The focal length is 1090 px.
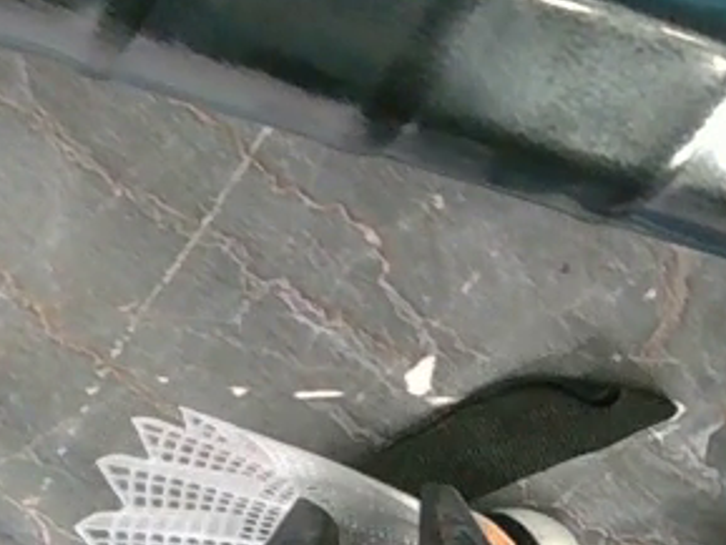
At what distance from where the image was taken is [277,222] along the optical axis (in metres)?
0.164

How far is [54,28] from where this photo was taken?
9.6cm

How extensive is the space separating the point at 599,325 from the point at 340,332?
4.1 centimetres

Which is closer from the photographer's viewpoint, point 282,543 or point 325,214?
point 282,543

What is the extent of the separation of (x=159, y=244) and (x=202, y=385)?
0.087ft

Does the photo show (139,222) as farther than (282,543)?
Yes

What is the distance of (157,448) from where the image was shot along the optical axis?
0.612ft

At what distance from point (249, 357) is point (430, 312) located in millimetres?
31

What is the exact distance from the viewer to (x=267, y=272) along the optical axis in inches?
6.62

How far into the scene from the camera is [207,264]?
16.8 cm

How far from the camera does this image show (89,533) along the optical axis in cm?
19.8

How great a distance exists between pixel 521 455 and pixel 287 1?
10.7 centimetres

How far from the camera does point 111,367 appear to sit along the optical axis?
0.588ft

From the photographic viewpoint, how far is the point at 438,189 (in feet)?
0.523

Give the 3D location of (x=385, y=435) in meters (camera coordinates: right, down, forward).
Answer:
(0.004, 0.028, 0.180)

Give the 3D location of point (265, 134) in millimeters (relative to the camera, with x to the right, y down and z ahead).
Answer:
(-14, -19, 157)

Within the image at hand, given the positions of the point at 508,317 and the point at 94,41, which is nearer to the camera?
the point at 94,41

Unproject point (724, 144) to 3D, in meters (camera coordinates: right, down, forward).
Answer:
(0.032, -0.011, 0.097)

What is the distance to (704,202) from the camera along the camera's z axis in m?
0.100

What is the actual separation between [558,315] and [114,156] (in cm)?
7.1
